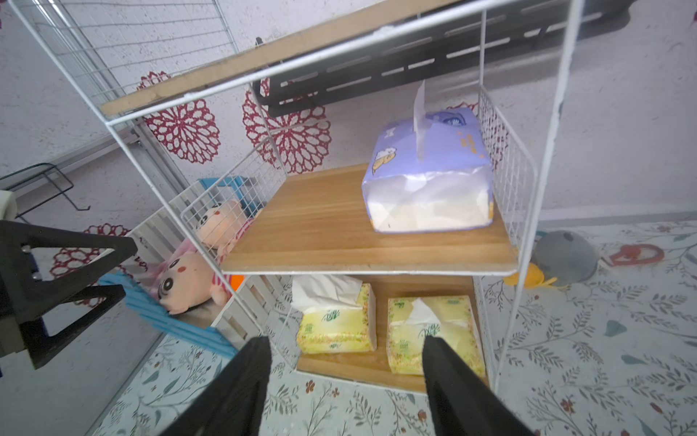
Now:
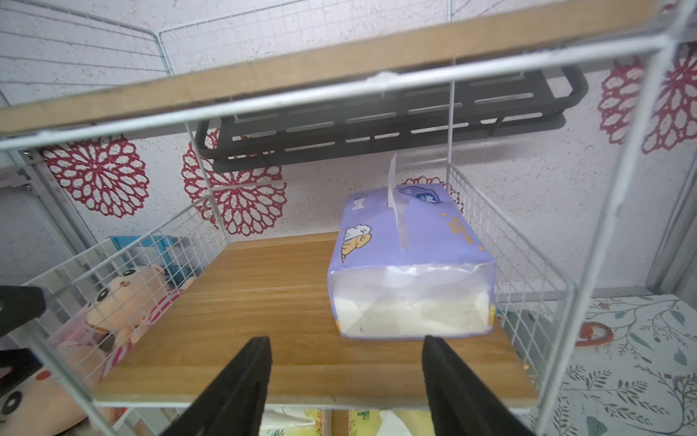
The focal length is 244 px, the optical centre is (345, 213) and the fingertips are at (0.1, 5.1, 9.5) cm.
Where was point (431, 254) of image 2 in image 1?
[441, 164]
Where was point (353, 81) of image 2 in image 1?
[364, 36]
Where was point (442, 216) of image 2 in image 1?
[458, 134]
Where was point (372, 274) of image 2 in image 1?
[394, 182]
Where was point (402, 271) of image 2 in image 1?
[416, 177]
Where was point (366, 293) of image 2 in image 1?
[391, 197]
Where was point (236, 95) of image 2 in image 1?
[285, 58]
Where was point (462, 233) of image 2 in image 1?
[470, 146]
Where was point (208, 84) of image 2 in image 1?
[265, 53]
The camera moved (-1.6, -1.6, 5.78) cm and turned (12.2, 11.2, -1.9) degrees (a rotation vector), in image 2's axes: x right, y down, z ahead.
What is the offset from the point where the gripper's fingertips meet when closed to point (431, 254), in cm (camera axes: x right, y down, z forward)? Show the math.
Same point in image 1: (441, 164)
Lens distortion: small
Corrected for the turn = (441, 164) rotated by (-12.2, -11.2, 1.9) degrees = (389, 220)
Disparity in x = 389 - 431 = -42 px
Pixels from centre = 389 - 345 = 44 px
Depth = (focal length * move right - pixels from centre * move ahead) / disparity = (244 * (-1.6) - 44 * 5.78) / (-42) = (-390.4 - 254.32) / (-42) = -644.72 / (-42) = 15.4 cm
Right of the camera ~ 5.4 cm
Down from the camera ~ 2.4 cm
Offset = (right, down, depth) - fingertips = (5.4, 2.4, 15.4) - (0.1, 5.1, 9.5) = (5.3, -2.7, 5.9) cm
If I closed now, would that point be between the fingertips? no
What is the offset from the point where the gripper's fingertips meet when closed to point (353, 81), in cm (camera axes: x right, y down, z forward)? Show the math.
Same point in image 1: (364, 36)
Lens distortion: small
Corrected for the turn = (364, 36) rotated by (-12.2, -11.2, 1.9) degrees = (321, 105)
Disparity in x = 321 - 353 = -32 px
Pixels from centre = 321 - 345 = -24 px
Depth = (focal length * move right - pixels from centre * move ahead) / disparity = (244 * (-1.6) - (-24) * 5.78) / (-32) = (-390.4 - (-138.72)) / (-32) = -251.68 / (-32) = 7.9 cm
Right of the camera ~ 0.3 cm
Down from the camera ~ -4.0 cm
Offset = (right, down, depth) - fingertips = (0.3, -4.0, 7.9) - (0.1, 5.1, 9.5) = (0.2, -9.1, -1.6) cm
If I closed now, would that point be between the fingertips? no
